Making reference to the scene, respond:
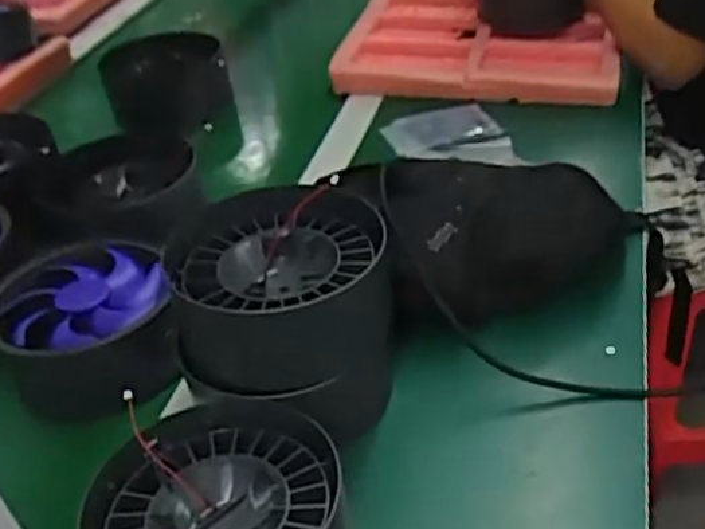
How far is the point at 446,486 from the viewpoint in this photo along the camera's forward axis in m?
0.52

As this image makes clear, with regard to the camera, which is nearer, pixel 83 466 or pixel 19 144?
pixel 83 466

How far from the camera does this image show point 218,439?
0.53 metres

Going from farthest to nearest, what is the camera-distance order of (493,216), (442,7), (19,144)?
1. (442,7)
2. (19,144)
3. (493,216)

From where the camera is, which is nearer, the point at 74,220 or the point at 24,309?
the point at 24,309

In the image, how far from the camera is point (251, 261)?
56.5 cm

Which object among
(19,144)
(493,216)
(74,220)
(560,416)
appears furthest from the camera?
(19,144)

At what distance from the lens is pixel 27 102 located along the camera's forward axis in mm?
1245

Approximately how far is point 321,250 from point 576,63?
0.59m

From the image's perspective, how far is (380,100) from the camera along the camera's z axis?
1.00m

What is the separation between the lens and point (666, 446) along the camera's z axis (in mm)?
1253

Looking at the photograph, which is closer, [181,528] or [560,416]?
[181,528]

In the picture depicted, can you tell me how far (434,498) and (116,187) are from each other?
47.9cm

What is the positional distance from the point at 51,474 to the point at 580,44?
76.8 cm

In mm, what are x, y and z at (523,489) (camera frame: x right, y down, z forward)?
(109, 143, 514)

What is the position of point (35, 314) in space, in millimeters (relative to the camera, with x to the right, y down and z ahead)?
(-228, 38, 637)

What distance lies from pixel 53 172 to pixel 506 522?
1.770 feet

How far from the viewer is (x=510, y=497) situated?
51.1 cm

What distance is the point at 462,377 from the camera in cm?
59.5

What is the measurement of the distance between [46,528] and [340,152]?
1.836ft

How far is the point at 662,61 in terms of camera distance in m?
0.92

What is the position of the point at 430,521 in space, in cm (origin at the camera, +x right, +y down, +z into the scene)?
(4.8, 15.6, 49.4)

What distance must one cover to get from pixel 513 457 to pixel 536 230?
0.601ft
